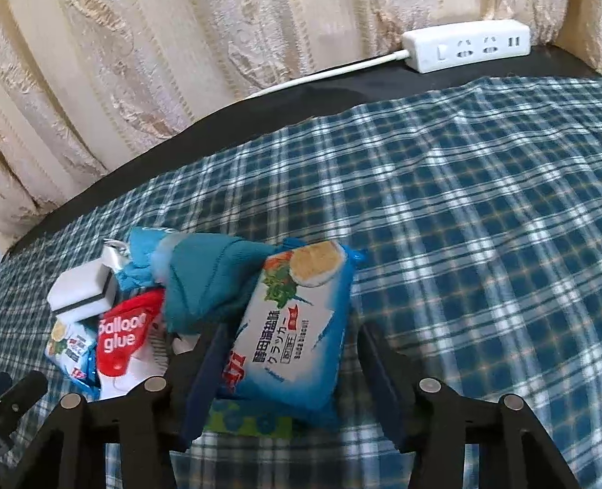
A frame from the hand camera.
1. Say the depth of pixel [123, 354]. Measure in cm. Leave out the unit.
14.1
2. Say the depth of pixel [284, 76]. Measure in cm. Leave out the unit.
31.1
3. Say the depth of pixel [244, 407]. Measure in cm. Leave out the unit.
10.9
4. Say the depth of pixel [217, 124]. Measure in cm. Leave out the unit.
32.4
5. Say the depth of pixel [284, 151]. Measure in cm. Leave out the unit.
24.7
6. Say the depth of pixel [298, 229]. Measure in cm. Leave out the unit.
18.7
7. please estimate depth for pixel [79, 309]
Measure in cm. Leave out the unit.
17.6
